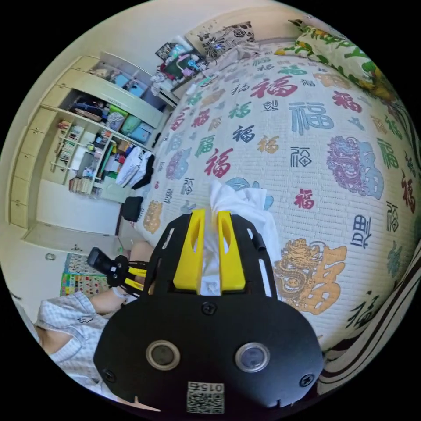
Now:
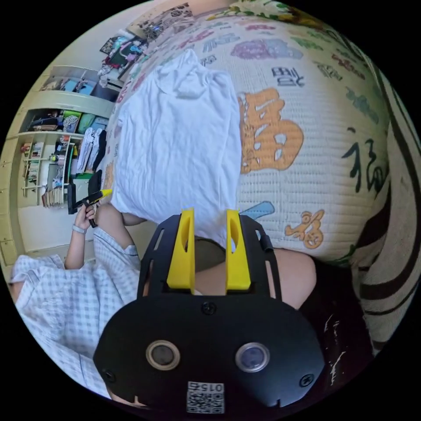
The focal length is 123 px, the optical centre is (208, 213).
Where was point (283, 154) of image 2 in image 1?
[320, 306]
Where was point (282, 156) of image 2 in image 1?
[318, 307]
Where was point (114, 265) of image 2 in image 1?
hidden
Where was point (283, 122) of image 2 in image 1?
[333, 285]
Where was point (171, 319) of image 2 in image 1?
on the gripper
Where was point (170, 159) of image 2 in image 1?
hidden
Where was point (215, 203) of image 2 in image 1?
hidden
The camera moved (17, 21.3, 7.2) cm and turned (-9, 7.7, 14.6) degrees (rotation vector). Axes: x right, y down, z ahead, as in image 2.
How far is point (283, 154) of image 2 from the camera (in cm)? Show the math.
In image 1: (320, 306)
Lens distortion: too large to triangulate
Estimated depth ≈ 15.8 cm
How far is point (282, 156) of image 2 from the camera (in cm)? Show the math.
In image 1: (318, 307)
Lens distortion: too large to triangulate
Estimated depth ≈ 16.0 cm
